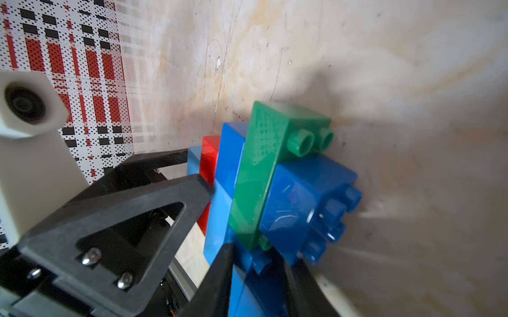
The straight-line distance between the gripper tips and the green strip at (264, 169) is 5 cm.
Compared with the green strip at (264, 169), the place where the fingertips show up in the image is lower.
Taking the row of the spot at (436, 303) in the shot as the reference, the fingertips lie above it.
